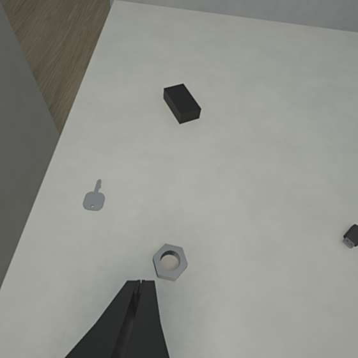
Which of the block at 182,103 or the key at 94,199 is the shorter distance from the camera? the key
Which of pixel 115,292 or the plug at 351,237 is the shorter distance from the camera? pixel 115,292
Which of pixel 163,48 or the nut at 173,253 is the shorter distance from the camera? the nut at 173,253
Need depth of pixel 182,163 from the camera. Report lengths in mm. 419 millimeters
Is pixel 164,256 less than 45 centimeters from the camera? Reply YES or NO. YES
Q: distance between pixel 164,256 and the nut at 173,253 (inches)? 0.7 inches
